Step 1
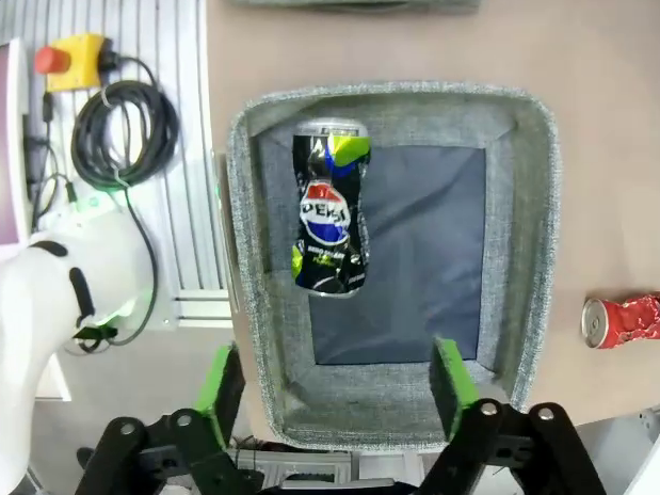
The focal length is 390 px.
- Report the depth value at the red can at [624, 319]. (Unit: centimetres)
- 30 cm
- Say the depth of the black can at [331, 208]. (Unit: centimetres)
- 27 cm
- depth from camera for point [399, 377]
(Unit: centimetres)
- 36 cm
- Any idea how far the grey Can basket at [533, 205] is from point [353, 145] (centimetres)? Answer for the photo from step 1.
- 14 cm
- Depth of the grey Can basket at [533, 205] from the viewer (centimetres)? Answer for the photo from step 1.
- 26 cm
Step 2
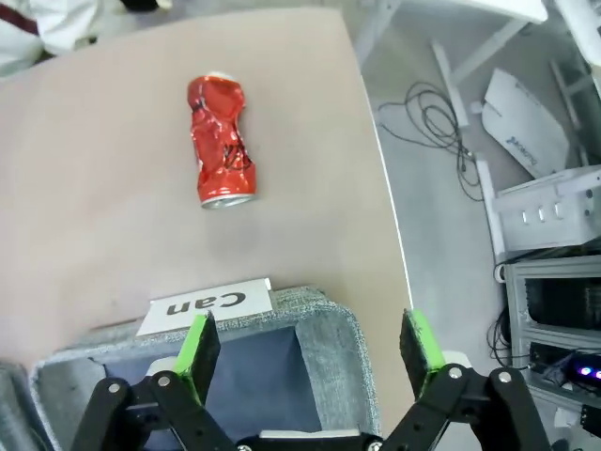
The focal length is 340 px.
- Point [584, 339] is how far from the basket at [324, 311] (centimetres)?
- 113 cm
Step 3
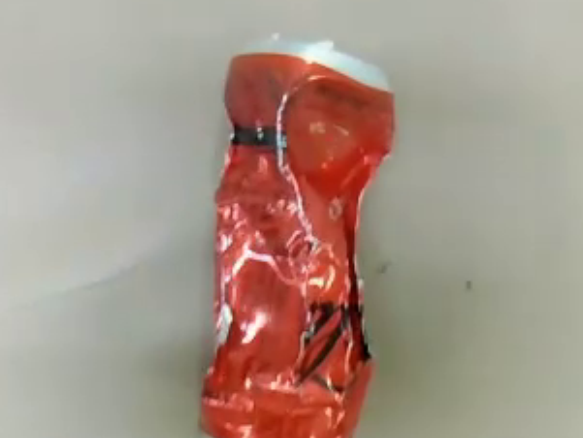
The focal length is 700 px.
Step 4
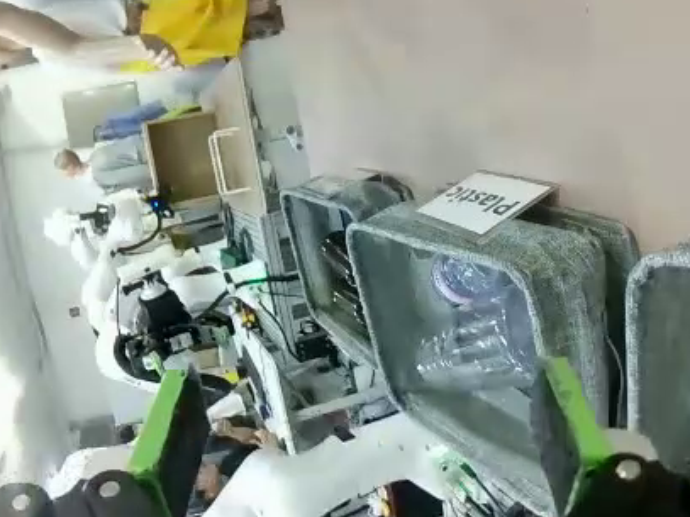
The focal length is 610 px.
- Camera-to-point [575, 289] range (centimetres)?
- 37 cm
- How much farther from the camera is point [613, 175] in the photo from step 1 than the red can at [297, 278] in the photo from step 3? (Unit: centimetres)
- 10 cm
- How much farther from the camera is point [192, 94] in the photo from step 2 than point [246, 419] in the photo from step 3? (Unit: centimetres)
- 9 cm
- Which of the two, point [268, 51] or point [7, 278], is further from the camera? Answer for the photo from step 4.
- point [7, 278]
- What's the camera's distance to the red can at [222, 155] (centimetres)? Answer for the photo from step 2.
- 28 cm
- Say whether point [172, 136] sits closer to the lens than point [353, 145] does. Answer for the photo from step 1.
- no
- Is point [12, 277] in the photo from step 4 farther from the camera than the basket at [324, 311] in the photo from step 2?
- yes
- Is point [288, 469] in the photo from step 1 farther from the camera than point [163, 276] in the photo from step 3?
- yes
